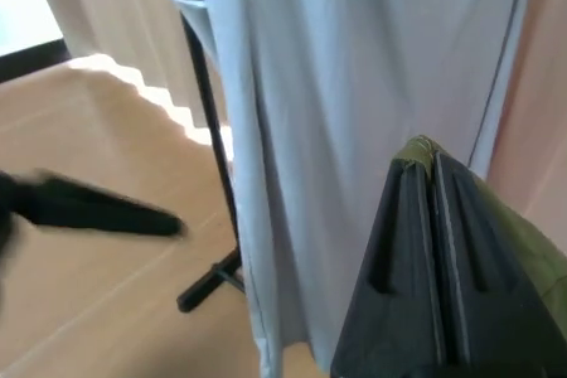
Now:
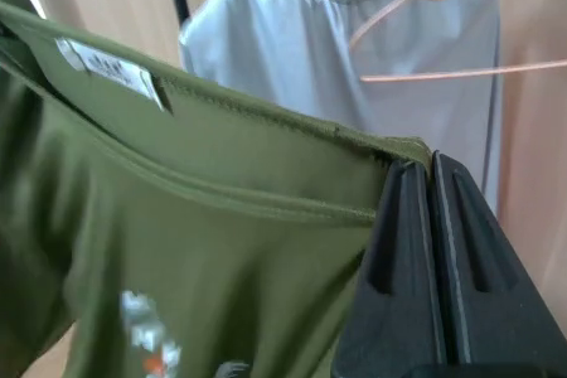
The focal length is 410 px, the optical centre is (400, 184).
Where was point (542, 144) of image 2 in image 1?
[557, 55]
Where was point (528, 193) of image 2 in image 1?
[532, 109]
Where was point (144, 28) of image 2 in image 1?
out of view
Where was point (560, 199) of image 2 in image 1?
[564, 119]
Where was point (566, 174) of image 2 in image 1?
out of view
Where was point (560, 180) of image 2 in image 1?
out of view
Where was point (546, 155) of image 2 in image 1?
[559, 68]
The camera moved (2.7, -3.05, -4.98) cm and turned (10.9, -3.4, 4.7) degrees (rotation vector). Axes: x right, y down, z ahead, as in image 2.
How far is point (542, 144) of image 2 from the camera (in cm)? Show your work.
Match in image 1: (557, 55)
Lens distortion: small
With the camera's turn undone = (557, 55) rotated by (-10.9, 3.4, -4.7) degrees = (570, 122)
Parallax in x = 570 - 542 = 28 px
Pixels from centre = 570 - 400 = 170 px
Depth = (focal length * move right - pixels from centre * move ahead) / parallax = (410 * 2.7 - 170 * (-4.98)) / 28 = (1107 - (-846.6)) / 28 = 1953.6 / 28 = 69.8 cm
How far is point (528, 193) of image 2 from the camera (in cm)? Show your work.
Match in image 1: (532, 109)
Lens distortion: small
With the camera's turn undone = (532, 109) rotated by (-10.9, 3.4, -4.7) degrees = (553, 176)
Parallax in x = 553 - 528 = 25 px
Pixels from centre = 553 - 400 = 153 px
Depth = (focal length * move right - pixels from centre * move ahead) / parallax = (410 * 2.7 - 153 * (-4.98)) / 25 = (1107 - (-761.94)) / 25 = 1868.94 / 25 = 74.8 cm
